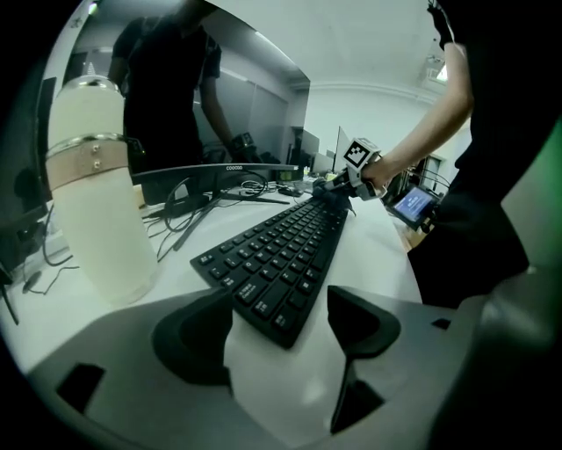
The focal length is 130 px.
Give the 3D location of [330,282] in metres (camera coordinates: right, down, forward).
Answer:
(0.064, 0.077, 0.160)

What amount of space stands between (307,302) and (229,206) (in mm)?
312

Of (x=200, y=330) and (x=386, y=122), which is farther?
(x=386, y=122)

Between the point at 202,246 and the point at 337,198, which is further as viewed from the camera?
the point at 337,198

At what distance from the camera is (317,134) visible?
2.813 meters

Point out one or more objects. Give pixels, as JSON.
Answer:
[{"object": "white bottle", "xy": [92, 185]}]

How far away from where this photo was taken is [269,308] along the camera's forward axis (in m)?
0.099

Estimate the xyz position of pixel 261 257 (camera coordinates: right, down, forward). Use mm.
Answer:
(-23, 39, 147)

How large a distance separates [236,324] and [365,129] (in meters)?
3.649

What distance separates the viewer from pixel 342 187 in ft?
1.203

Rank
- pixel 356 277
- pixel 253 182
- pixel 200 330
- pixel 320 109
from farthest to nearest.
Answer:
pixel 320 109, pixel 253 182, pixel 356 277, pixel 200 330

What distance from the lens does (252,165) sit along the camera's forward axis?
1.049 feet

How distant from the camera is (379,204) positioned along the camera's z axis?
2.143 feet

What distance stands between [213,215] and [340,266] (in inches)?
11.00

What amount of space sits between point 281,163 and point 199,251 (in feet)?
1.195

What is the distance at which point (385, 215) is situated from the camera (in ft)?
1.537

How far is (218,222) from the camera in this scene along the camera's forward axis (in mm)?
261

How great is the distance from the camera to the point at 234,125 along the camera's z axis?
0.237 metres
